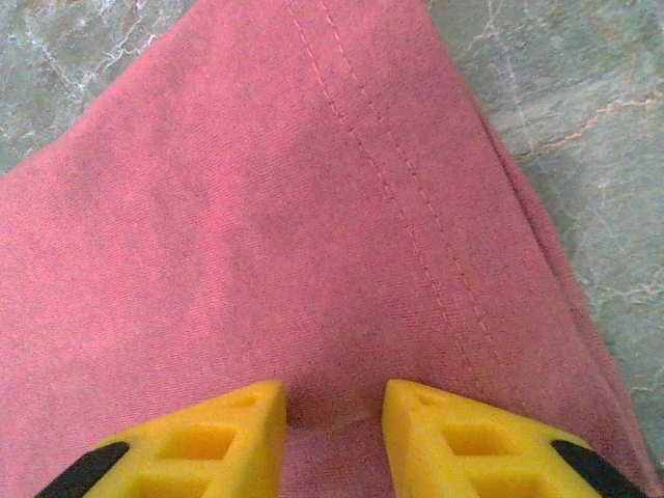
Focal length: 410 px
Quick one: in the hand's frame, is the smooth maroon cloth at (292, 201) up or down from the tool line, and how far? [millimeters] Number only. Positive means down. -41
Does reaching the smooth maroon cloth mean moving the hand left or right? left
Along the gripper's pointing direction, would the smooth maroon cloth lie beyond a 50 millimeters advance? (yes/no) no
